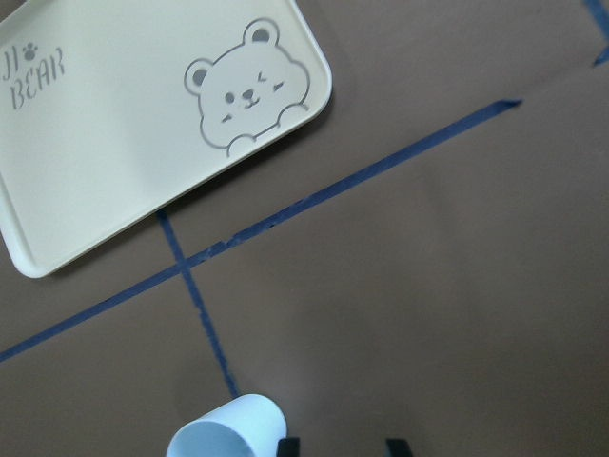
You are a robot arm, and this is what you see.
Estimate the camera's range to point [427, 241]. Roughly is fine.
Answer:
35 cm.
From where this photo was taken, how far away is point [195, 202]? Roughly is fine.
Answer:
41 cm.
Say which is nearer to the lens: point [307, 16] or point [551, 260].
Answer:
Point [551, 260].
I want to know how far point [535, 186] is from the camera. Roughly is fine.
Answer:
33 cm.
